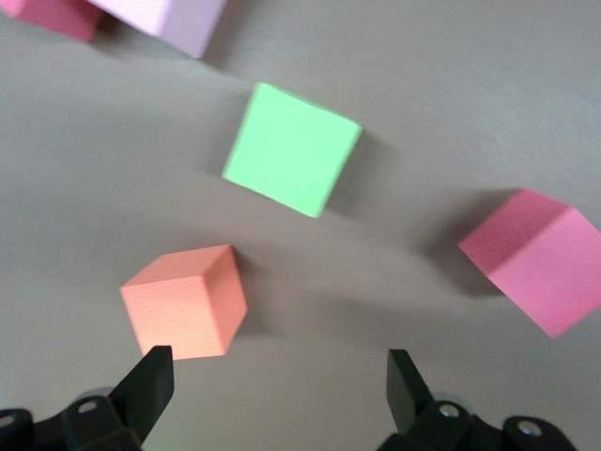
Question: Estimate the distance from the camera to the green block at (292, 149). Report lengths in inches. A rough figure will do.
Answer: Around 8 inches.

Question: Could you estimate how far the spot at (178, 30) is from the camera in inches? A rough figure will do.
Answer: Around 8 inches.

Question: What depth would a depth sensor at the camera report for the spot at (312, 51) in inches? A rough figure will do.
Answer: Around 10 inches.

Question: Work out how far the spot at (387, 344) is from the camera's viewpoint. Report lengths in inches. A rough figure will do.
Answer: Around 12 inches.

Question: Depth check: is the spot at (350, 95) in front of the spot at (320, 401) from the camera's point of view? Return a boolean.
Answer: True

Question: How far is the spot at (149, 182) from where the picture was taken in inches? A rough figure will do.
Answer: Around 11 inches.

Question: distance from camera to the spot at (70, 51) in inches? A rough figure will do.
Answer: Around 10 inches.

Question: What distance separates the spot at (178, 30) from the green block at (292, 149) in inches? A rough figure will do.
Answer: Around 4 inches.

